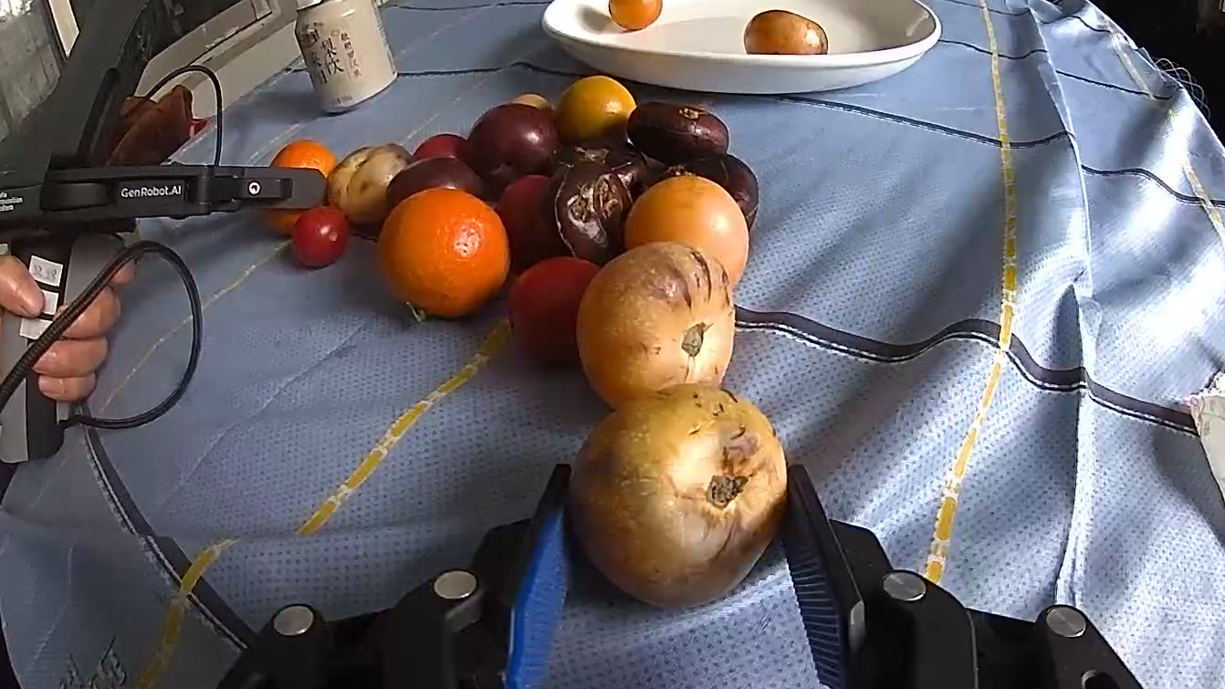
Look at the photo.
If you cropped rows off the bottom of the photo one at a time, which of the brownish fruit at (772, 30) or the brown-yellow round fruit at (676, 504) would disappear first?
The brown-yellow round fruit
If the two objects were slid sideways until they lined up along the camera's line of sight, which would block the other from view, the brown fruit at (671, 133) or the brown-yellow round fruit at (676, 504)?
The brown-yellow round fruit
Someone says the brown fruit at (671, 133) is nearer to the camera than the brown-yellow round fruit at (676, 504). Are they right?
No
